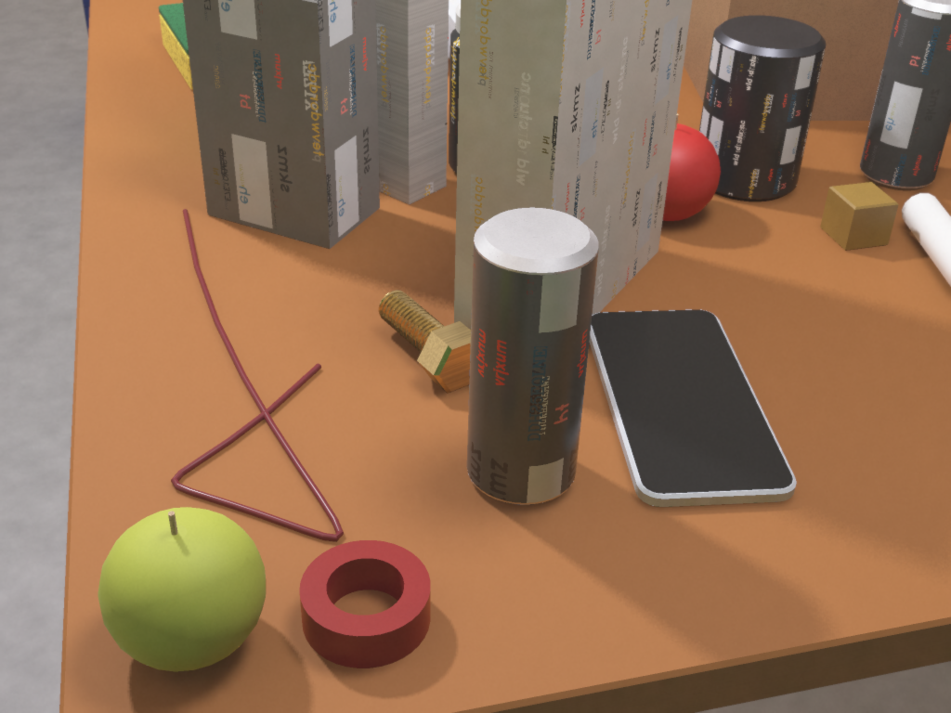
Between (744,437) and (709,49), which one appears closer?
(744,437)

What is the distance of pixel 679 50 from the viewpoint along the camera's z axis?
0.665 metres

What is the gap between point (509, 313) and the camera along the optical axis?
1.594 ft

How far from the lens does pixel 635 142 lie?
2.135 feet

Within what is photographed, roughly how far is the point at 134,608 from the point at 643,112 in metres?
0.383

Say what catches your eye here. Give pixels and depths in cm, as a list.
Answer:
- bolt (431, 340): 61.2 cm
- cube (858, 215): 74.5 cm

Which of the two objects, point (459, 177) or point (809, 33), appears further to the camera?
point (809, 33)

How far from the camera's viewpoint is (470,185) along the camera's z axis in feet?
1.954

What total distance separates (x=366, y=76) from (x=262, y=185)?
95 mm

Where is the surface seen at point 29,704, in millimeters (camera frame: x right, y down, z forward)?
(-595, 463, 1550)

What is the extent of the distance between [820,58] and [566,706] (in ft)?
1.610

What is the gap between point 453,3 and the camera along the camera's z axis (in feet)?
3.353

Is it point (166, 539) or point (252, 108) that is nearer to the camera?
point (166, 539)

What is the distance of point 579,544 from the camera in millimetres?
529

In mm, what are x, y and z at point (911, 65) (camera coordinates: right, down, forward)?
(294, -196, 783)

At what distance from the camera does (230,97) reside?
714 mm

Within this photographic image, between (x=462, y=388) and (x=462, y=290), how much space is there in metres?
0.054

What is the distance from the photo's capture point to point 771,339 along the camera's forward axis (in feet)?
2.204
